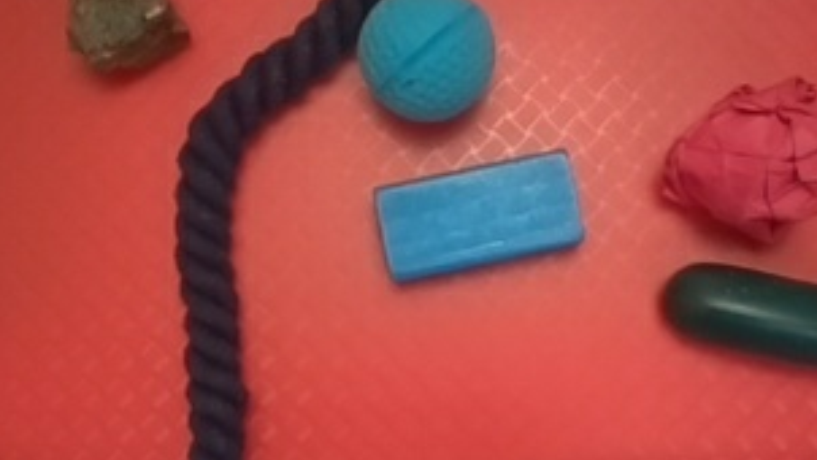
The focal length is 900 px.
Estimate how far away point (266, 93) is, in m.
0.278
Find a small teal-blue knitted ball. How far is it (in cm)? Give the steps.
Location: (423, 50)
Opposite edges: (358, 51), (493, 51)
Apparent size = 493 - 358 = 135 px
True size ≈ 3.9 cm
Depth = focal length * true size / apparent size = 900 * 3.9 / 135 = 26.0 cm
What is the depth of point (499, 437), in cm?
28.2
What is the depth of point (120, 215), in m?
0.284
